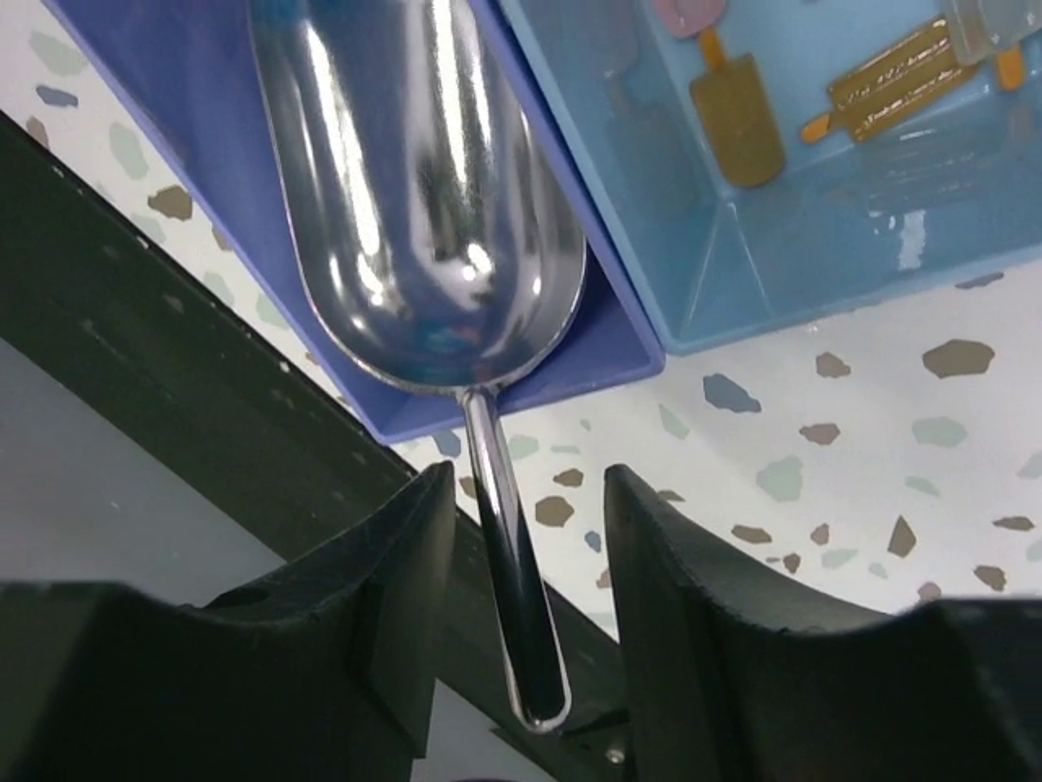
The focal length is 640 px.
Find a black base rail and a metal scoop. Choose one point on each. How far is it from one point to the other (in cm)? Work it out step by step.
Black base rail: pixel (196, 342), depth ≈ 25.3 cm
Metal scoop: pixel (415, 180), depth ≈ 11.1 cm
Offset across the image ≈ 11.5 cm
Depth offset = 25.3 − 11.1 = 14.2 cm
Distance = √(offset across the image² + depth offset²) = √(11.5² + 14.2²) = 18.3 cm
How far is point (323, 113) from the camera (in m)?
0.108
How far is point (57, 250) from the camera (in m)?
0.246
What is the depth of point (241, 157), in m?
0.138
